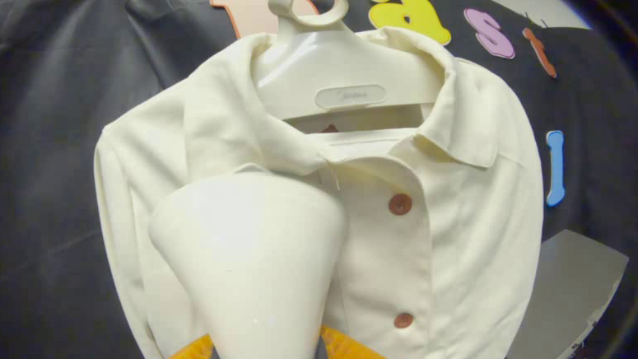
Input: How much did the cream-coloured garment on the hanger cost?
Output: I can't tell its price from the photo.
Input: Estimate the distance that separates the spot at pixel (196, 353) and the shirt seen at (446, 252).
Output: about 6.6 inches
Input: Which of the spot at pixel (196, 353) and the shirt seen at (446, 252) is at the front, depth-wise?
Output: the spot at pixel (196, 353)
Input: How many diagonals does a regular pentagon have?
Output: A regular pentagon has five diagonals.
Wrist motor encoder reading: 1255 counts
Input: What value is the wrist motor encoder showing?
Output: 1255 counts
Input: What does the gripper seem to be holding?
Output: It seems to be holding a smooth white object that widens toward the garment.
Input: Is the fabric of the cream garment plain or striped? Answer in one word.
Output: Plain
